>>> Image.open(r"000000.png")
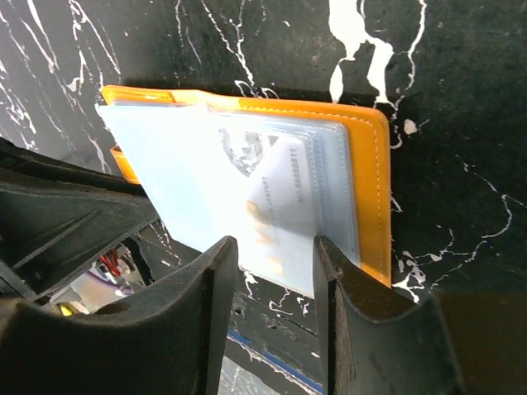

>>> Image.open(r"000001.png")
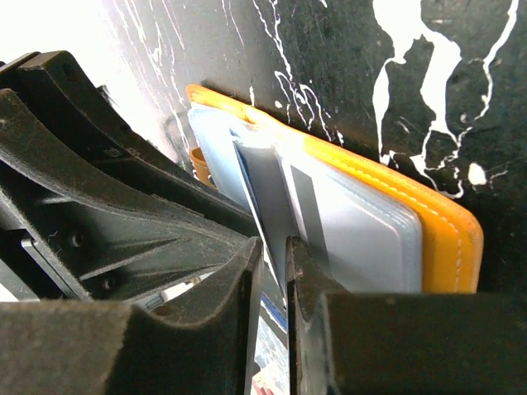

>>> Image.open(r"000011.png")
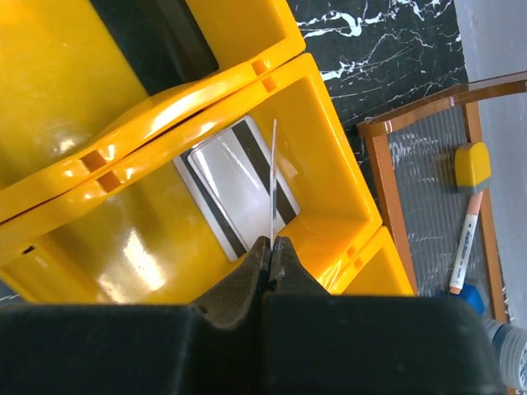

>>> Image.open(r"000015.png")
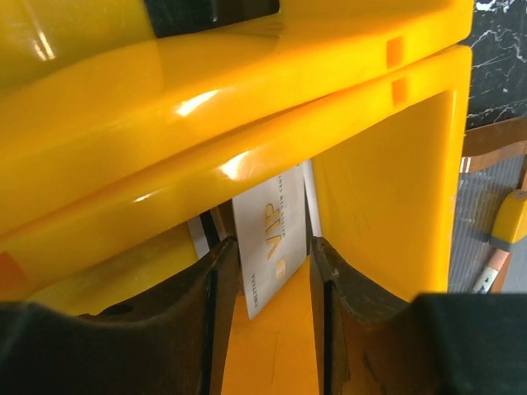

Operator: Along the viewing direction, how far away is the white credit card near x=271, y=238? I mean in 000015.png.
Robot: 16.0cm
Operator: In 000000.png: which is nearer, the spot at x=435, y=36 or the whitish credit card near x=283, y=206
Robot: the spot at x=435, y=36
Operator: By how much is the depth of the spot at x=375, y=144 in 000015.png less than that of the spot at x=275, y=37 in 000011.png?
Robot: 5.6cm
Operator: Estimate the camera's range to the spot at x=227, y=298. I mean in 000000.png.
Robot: 13.0cm
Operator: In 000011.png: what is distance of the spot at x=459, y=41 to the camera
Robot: 40.8cm
